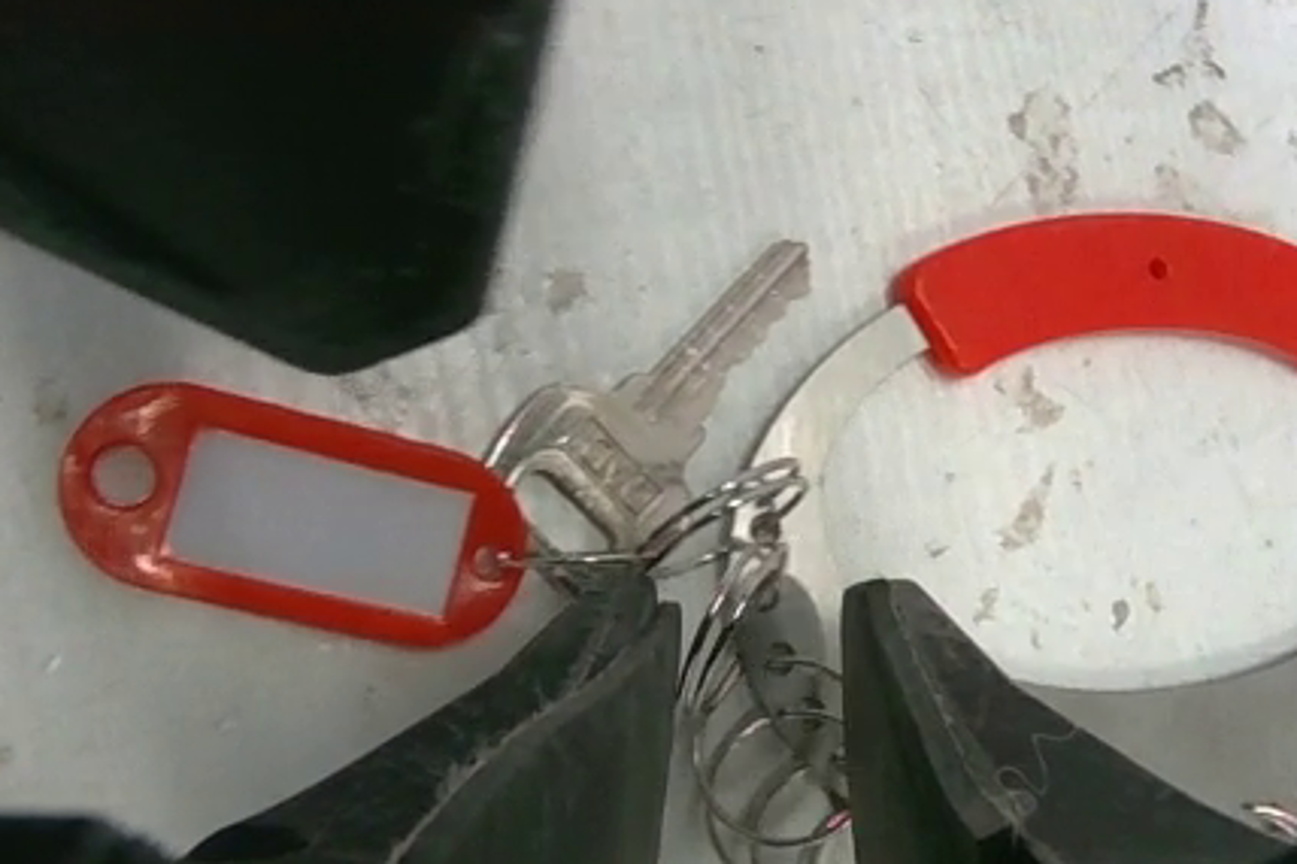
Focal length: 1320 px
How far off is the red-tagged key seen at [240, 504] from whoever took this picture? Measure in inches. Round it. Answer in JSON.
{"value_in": 6}
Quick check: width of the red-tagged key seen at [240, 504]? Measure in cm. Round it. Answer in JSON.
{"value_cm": 2}
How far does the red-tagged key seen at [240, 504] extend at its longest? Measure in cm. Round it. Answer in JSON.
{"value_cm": 5}
